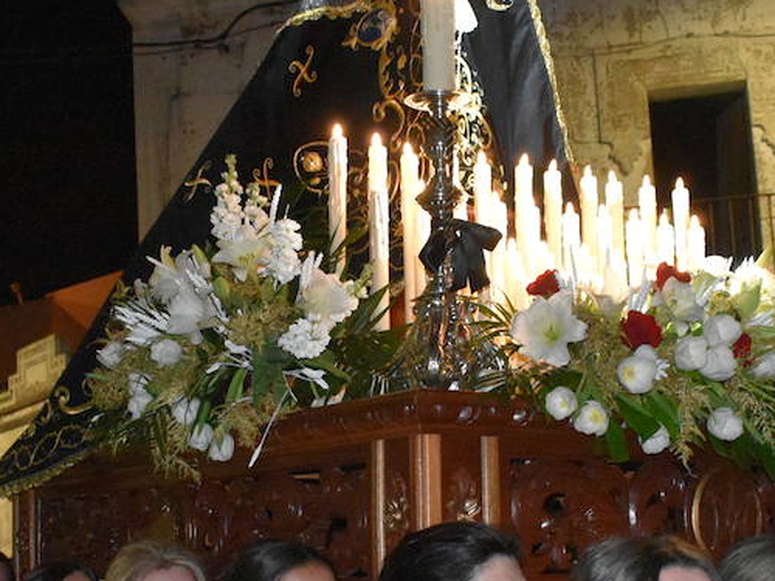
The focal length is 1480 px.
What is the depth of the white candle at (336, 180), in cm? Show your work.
Edge pixels: (337, 124), (336, 250)
Physical span ~ 34.0 cm
Apparent span = sqrt((337 - 336)**2 + (250 - 124)**2) = 126 px
Depth = focal length * physical span / apparent span = 1480 * 34.0 / 126 = 399.4 cm
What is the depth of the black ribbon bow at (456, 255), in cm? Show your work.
Edge pixels: (420, 256), (488, 276)
Physical span ~ 15.6 cm
Apparent span = sqrt((488 - 420)**2 + (276 - 256)**2) = 71 px
Depth = focal length * physical span / apparent span = 1480 * 15.6 / 71 = 325.2 cm
